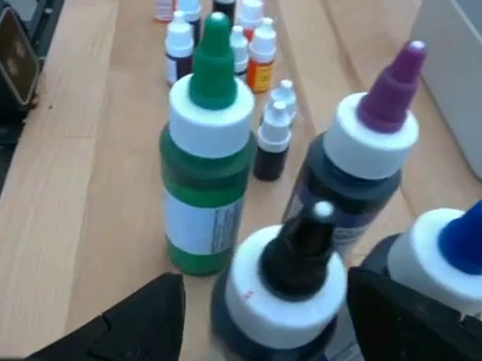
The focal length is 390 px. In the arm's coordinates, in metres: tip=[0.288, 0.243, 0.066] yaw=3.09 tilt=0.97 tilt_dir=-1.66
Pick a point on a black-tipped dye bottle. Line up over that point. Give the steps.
Black-tipped dye bottle: at (279, 311)
Going straight down, the gripper lands at: (268, 280)
Offset right in the picture ≈ 0.000 m
Offset up in the picture ≈ -0.015 m
Picture right, in the arm's axes = (cos(yaw), sin(yaw)) = (cos(3.09), sin(3.09)) = (-0.999, 0.052)
Picture up, in the arm's axes = (-sin(yaw), cos(yaw)) = (-0.052, -0.999)
Move = offset right * picture right + offset up * picture up = 0.000 * (-0.999, 0.052) + (-0.015) * (-0.052, -0.999) = (0.001, 0.015) m
New position = tip + move = (0.288, 0.243) + (0.001, 0.015) = (0.289, 0.258) m
Length of the move = sqrt(0.001^2 + 0.015^2) = 0.015 m
Already lined up (within 0.02 m)? 0.015 < 0.02, so yes
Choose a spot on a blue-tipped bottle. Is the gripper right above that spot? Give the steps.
Blue-tipped bottle: at (461, 267)
Going straight down, the gripper lands at: (268, 280)
Offset right in the picture ≈ 0.042 m
Offset up in the picture ≈ -0.006 m (measured in the arm's xy plane; from this camera angle, the point appears above the landing spot)
Picture right, in the arm's axes = (cos(yaw), sin(yaw)) = (cos(3.09), sin(3.09)) = (-0.999, 0.052)
Picture up, in the arm's axes = (-sin(yaw), cos(yaw)) = (-0.052, -0.999)
Move = offset right * picture right + offset up * picture up = 0.042 * (-0.999, 0.052) + (-0.006) * (-0.052, -0.999) = (-0.042, 0.008) m
New position = tip + move = (0.288, 0.243) + (-0.042, 0.008) = (0.246, 0.251) m
Length of the move = sqrt((-0.042)^2 + 0.008^2) = 0.043 m
Lined up (within 0.02 m)? 0.043 >= 0.02, so no
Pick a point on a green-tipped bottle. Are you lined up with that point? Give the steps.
Green-tipped bottle: at (207, 168)
Going straight down, the gripper lands at: (268, 280)
Offset right in the picture ≈ -0.019 m
Offset up in the picture ≈ 0.037 m
Picture right, in the arm's axes = (cos(yaw), sin(yaw)) = (cos(3.09), sin(3.09)) = (-0.999, 0.052)
Picture up, in the arm's axes = (-sin(yaw), cos(yaw)) = (-0.052, -0.999)
Move = offset right * picture right + offset up * picture up = -0.019 * (-0.999, 0.052) + 0.037 * (-0.052, -0.999) = (0.017, -0.038) m
New position = tip + move = (0.288, 0.243) + (0.017, -0.038) = (0.305, 0.205) m
Length of the move = sqrt(0.017^2 + (-0.038)^2) = 0.042 m
Lined up (within 0.02 m)? 0.042 >= 0.02, so no
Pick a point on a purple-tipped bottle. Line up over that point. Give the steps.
Purple-tipped bottle: at (362, 160)
Going straight down, the gripper lands at: (268, 280)
Offset right in the picture ≈ 0.029 m
Offset up in the picture ≈ 0.036 m
Picture right, in the arm's axes = (cos(yaw), sin(yaw)) = (cos(3.09), sin(3.09)) = (-0.999, 0.052)
Picture up, in the arm's axes = (-sin(yaw), cos(yaw)) = (-0.052, -0.999)
Move = offset right * picture right + offset up * picture up = 0.029 * (-0.999, 0.052) + 0.036 * (-0.052, -0.999) = (-0.031, -0.034) m
New position = tip + move = (0.288, 0.243) + (-0.031, -0.034) = (0.257, 0.209) m
Length of the move = sqrt((-0.031)^2 + (-0.034)^2) = 0.046 m
Already lined up (within 0.02 m)? 0.046 >= 0.02, so no
